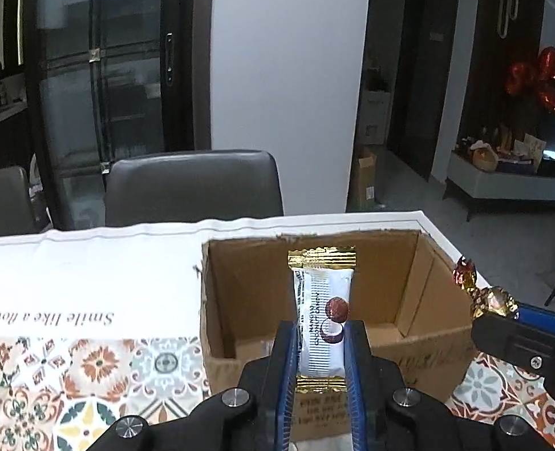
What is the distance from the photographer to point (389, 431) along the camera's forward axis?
68 millimetres

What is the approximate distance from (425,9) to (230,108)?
8.032 feet

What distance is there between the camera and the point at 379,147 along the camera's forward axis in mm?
3566

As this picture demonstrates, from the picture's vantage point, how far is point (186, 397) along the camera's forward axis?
34.4 cm

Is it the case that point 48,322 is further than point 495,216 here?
No

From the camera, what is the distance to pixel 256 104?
4.310 feet

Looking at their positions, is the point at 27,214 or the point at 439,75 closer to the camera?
the point at 27,214

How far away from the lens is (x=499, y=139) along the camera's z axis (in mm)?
2202

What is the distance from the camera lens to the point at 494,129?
222.4cm

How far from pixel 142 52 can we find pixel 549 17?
281.4 centimetres

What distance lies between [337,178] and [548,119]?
216.0 cm

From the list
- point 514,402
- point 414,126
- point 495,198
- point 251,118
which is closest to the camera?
point 514,402

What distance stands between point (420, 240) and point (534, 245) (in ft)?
7.345

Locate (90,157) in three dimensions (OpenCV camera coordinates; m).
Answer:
(-0.861, -0.315, 1.424)

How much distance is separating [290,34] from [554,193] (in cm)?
239.5

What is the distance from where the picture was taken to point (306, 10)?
1.140 m

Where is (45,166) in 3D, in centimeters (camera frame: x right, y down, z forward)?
(-110.0, -28.3, 137.5)

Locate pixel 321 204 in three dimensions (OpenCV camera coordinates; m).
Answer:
(0.197, -0.097, 1.572)

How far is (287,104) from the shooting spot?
132.7cm

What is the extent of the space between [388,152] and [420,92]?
75.8cm

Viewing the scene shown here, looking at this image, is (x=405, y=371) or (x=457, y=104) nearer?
(x=405, y=371)

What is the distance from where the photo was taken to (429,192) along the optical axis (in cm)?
259.6

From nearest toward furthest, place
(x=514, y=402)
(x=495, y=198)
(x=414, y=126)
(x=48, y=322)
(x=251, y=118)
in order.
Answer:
(x=514, y=402) < (x=48, y=322) < (x=251, y=118) < (x=495, y=198) < (x=414, y=126)
